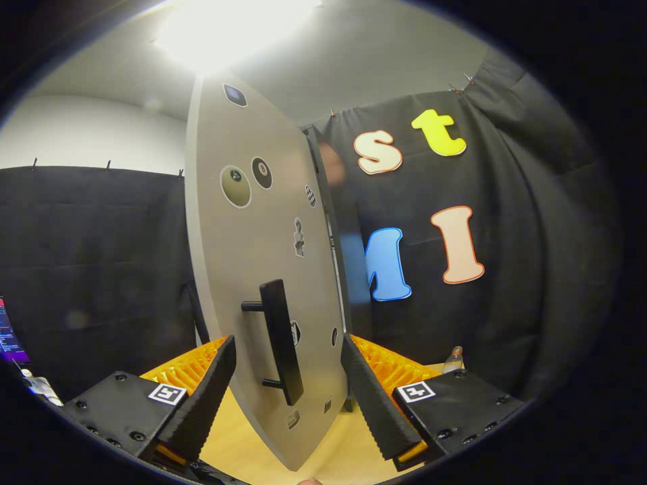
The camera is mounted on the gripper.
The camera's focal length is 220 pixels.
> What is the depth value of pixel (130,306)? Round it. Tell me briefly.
It's 72 cm away.
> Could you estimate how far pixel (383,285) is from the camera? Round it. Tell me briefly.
Roughly 77 cm.
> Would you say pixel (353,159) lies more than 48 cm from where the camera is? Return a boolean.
true
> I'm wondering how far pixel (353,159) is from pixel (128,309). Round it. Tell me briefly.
approx 131 cm
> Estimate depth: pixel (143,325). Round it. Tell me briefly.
Roughly 75 cm from the viewpoint.
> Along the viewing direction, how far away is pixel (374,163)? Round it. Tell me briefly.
It's about 81 cm away.
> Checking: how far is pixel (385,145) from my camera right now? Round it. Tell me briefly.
It's 80 cm away.
